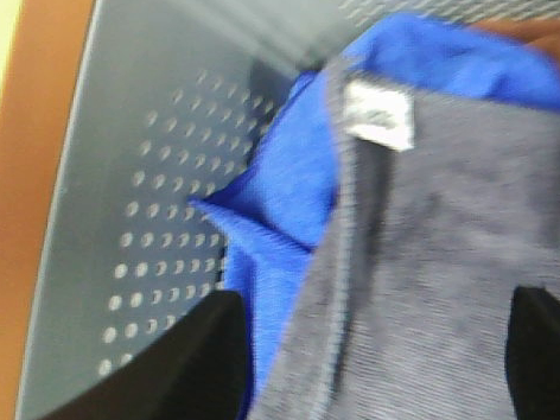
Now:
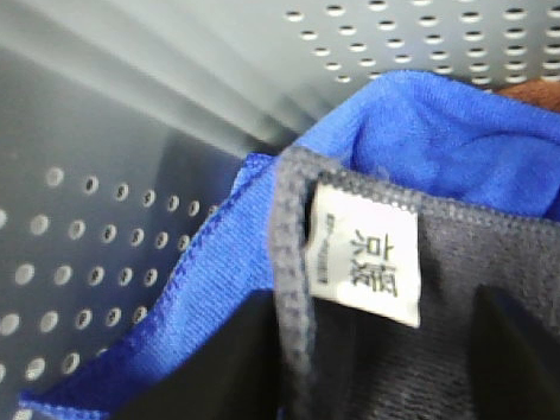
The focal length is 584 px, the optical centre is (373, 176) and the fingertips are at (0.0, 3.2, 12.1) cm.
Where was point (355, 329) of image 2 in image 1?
[377, 155]
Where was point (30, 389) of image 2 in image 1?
[193, 196]
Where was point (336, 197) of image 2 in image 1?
[360, 88]
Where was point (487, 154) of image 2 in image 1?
[454, 65]
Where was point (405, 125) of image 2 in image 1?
[402, 48]
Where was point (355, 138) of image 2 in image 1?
[370, 55]
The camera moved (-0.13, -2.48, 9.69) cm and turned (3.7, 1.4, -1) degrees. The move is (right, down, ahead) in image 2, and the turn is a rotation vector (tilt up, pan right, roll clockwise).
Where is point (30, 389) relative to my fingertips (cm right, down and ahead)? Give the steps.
Same point in image 1: (193, 196)
Lens distortion: small
Without the rotation = (193, 196) rotated by (-3.7, -1.4, 1) degrees = (176, 231)
Shift in y = 231 - 389 = -158 px
Pixels from centre = 231 - 176 = 55 px
Depth = (focal length * move down - pixels from centre * move ahead) / shift = (584 * (-2.48) - 55 * 9.69) / (-158) = (-1448.32 - 532.95) / (-158) = -1981.27 / (-158) = 12.5 cm
Right of the camera = (x - centre x) * depth / focal length = (30 - 373) * 12.5 / 584 = -7.3 cm
Down from the camera = (y - centre y) * depth / focal length = (389 - 176) * 12.5 / 584 = 4.6 cm
From the fingertips = (right, down, depth) - fingertips = (-7.3, 4.6, 12.5) - (0.0, 3.2, 12.1) = (-7.3, 1.4, 0.4) cm
Would the fingertips close on that exact spot? no
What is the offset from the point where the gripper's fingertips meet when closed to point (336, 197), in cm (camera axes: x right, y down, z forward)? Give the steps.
Same point in image 1: (360, 88)
Lens distortion: small
Without the rotation = (360, 88) rotated by (-3.7, -1.4, 1) degrees = (347, 126)
Shift in y = 126 - 197 = -71 px
Pixels from centre = 126 - 176 = -50 px
Depth = (focal length * move down - pixels from centre * move ahead) / shift = (584 * (-2.48) - (-50) * 9.69) / (-71) = (-1448.32 - (-484.5)) / (-71) = -963.82 / (-71) = 13.6 cm
Right of the camera = (x - centre x) * depth / focal length = (336 - 373) * 13.6 / 584 = -0.9 cm
Down from the camera = (y - centre y) * depth / focal length = (197 - 176) * 13.6 / 584 = 0.5 cm
From the fingertips = (right, down, depth) - fingertips = (-0.9, 0.5, 13.6) - (0.0, 3.2, 12.1) = (-0.9, -2.7, 1.5) cm
Would the fingertips close on that exact spot? no
